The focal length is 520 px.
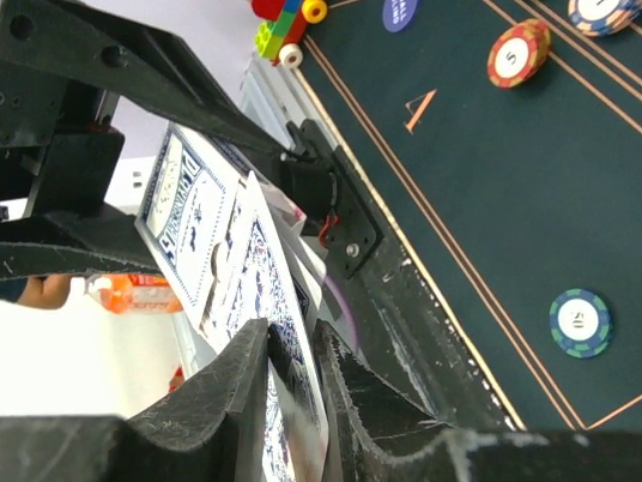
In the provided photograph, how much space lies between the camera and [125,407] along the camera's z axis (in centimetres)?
260.1

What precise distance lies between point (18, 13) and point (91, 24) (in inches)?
1.58

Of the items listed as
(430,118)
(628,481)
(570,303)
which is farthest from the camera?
(430,118)

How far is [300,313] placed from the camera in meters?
0.13

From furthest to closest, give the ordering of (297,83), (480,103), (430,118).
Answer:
1. (297,83)
2. (430,118)
3. (480,103)

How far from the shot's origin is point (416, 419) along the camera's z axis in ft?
0.26

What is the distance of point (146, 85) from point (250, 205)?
7.1 centimetres

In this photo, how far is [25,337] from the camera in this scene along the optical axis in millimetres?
2634

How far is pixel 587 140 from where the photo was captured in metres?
0.35

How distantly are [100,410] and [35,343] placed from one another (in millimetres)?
514

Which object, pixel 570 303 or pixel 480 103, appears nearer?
pixel 570 303

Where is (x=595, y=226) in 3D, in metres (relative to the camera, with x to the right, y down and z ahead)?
(0.177, -0.009, 0.344)

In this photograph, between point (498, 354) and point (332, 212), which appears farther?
point (332, 212)

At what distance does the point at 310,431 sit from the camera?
122mm

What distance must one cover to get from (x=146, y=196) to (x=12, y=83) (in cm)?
7.9

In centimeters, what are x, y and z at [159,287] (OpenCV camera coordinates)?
(-27.1, 7.7, 85.7)

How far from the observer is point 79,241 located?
22.5cm

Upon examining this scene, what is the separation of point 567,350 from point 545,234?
0.266 ft

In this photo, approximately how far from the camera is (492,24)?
16.47 inches

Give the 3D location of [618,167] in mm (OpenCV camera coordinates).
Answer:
(185, -46, 335)

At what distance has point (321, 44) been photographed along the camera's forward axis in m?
0.62

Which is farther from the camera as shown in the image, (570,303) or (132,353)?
(132,353)

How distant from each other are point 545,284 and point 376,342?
187mm
